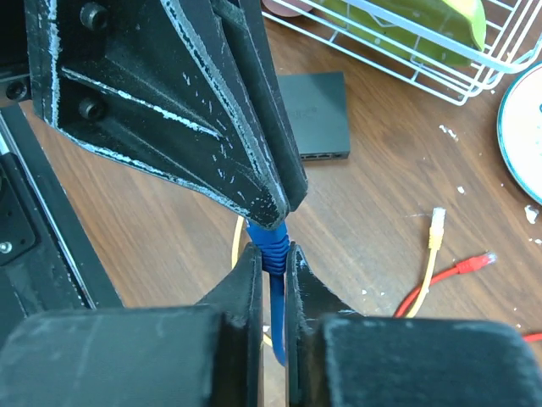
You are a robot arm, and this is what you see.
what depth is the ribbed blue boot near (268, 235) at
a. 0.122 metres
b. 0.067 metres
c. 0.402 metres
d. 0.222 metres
a
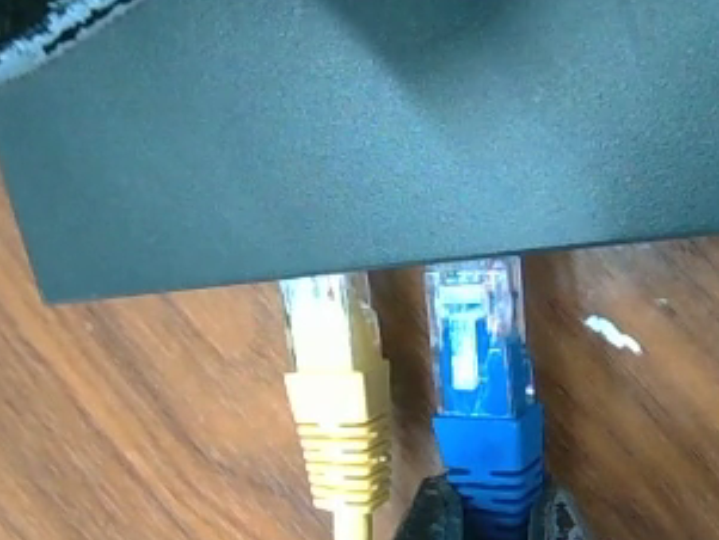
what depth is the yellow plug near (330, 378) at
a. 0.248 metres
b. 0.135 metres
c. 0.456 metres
b
